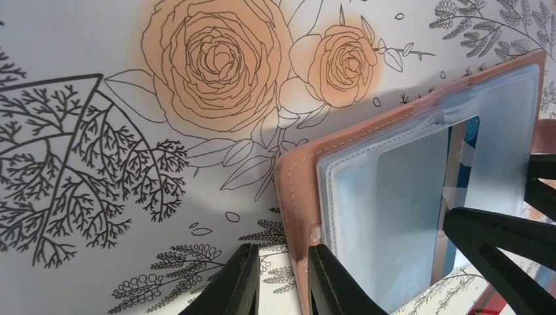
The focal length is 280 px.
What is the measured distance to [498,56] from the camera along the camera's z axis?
5.20 inches

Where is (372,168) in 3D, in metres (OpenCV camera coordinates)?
(0.032, 0.004, 0.097)

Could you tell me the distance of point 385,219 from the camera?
108mm

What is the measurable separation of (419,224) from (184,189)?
0.095 meters

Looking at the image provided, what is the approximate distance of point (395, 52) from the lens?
102 mm

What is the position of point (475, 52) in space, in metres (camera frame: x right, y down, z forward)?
(0.086, -0.046, 0.123)

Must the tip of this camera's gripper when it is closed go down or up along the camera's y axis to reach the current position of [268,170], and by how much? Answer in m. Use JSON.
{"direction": "up", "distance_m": 0.030}

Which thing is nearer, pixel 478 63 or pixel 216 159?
pixel 216 159

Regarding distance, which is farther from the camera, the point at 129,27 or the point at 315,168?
the point at 315,168

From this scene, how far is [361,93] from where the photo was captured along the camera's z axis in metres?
0.100

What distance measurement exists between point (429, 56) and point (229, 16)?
0.268ft

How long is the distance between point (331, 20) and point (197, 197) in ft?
0.219

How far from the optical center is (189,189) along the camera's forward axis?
0.081m

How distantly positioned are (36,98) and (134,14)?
1.08 inches

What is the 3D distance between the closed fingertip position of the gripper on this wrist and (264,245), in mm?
9

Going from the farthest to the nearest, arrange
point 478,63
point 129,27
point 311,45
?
1. point 478,63
2. point 311,45
3. point 129,27

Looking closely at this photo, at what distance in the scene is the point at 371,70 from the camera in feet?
0.325

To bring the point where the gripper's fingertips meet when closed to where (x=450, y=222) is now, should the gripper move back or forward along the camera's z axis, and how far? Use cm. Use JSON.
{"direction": "forward", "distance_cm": 2.8}

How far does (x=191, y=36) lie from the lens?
7.0 centimetres

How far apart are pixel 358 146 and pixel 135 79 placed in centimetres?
6.8

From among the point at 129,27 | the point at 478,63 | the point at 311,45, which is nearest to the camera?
the point at 129,27

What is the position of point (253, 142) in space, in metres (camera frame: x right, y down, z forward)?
(-0.008, -0.004, 0.086)

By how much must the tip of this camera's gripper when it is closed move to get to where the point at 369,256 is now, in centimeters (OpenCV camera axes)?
(3.4, 0.5, 1.6)

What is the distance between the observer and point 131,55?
6.5cm

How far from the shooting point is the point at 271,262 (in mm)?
102

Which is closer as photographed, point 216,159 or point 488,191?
point 216,159

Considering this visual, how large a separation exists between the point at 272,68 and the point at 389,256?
3.51 inches
